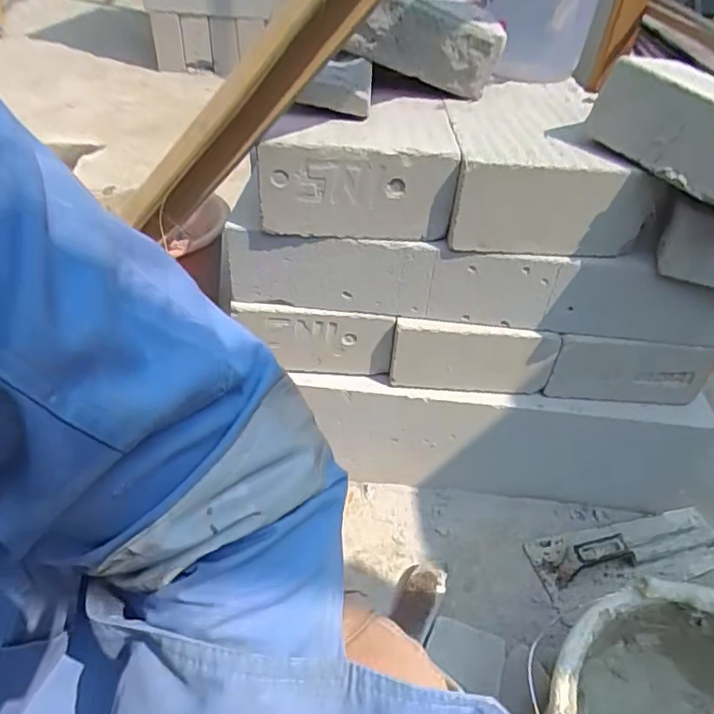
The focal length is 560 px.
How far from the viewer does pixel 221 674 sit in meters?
0.19

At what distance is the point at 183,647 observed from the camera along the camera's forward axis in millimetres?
199

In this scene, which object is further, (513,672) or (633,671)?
(513,672)

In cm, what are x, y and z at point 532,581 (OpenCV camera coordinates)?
(23.4, 29.9, 74.0)

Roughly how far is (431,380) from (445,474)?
0.19 meters

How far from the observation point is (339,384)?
28.40 inches

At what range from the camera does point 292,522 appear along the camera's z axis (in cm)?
22.9

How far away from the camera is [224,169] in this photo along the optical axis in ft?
1.70

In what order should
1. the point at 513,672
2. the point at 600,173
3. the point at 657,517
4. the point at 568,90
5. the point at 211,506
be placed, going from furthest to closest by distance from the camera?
1. the point at 657,517
2. the point at 568,90
3. the point at 513,672
4. the point at 600,173
5. the point at 211,506

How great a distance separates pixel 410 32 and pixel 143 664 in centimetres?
63.8

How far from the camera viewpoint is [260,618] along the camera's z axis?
0.22 meters

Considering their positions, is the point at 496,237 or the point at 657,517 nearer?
the point at 496,237

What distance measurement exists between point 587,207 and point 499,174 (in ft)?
0.33

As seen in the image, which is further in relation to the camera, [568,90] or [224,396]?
[568,90]

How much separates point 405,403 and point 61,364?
586 millimetres

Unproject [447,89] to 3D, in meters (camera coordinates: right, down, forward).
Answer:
(0.102, -0.300, 0.628)

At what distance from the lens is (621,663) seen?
1.894ft

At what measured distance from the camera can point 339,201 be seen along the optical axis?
1.852 ft

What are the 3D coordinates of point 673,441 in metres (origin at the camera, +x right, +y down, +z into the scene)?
(0.419, 0.112, 0.729)

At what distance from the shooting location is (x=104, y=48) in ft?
7.16

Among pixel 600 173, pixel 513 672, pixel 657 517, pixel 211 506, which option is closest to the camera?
pixel 211 506

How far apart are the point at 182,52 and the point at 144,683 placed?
7.166 feet

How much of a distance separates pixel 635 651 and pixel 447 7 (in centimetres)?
72.0
